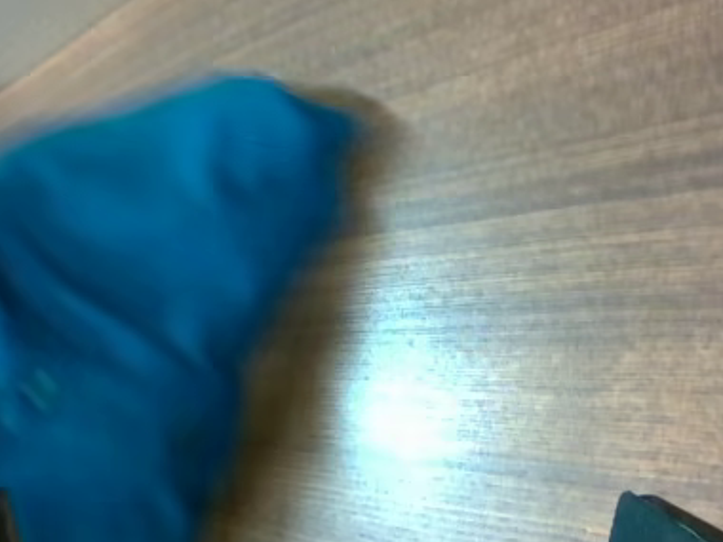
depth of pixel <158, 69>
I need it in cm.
around 43.2 cm

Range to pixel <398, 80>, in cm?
around 29.7 cm

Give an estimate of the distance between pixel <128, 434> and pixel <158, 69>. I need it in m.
around 0.274 m

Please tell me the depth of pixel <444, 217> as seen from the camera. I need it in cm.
around 26.6 cm

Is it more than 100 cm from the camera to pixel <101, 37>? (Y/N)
N

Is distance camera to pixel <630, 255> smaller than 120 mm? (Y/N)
N

